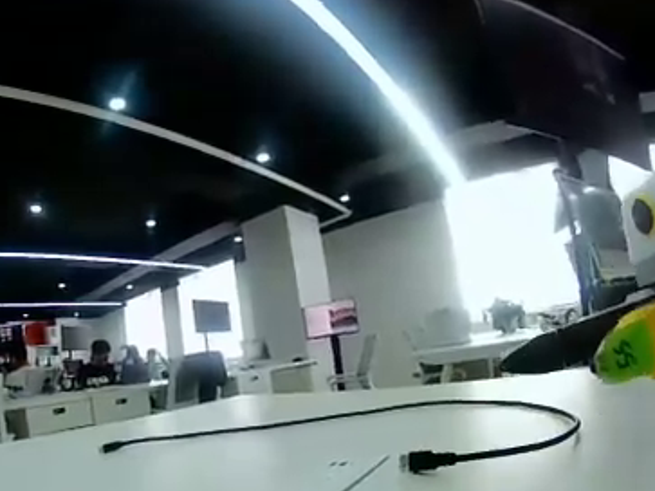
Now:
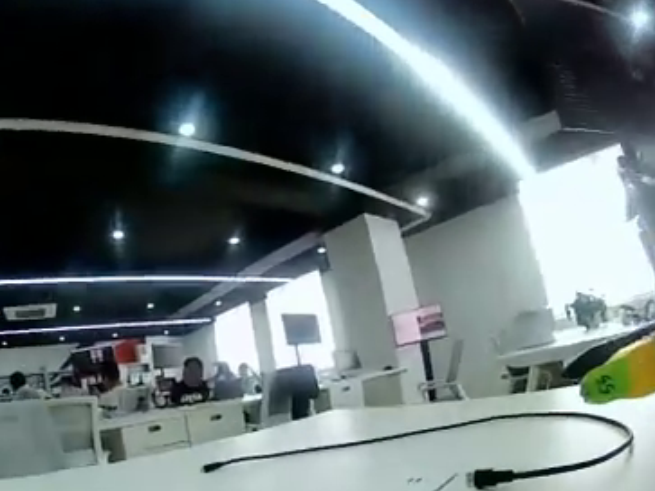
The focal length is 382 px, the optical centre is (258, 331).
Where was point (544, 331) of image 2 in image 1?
[460, 331]
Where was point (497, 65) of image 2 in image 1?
[442, 74]
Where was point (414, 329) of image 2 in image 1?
[325, 322]
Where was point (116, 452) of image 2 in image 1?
[20, 433]
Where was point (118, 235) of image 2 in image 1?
[38, 210]
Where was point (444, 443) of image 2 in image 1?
[366, 427]
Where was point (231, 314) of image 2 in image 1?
[142, 299]
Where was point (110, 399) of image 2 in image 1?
[16, 379]
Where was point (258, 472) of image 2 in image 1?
[169, 452]
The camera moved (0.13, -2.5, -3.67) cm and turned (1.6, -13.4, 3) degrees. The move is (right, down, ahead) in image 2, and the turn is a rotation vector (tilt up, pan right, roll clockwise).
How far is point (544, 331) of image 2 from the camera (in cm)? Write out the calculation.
Match in image 1: (460, 331)
Lens distortion: too large to triangulate
Depth by eye ≈ 187.5 cm
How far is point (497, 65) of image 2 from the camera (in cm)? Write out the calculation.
Match in image 1: (442, 74)
Lens distortion: too large to triangulate
Depth by eye ≈ 201.1 cm
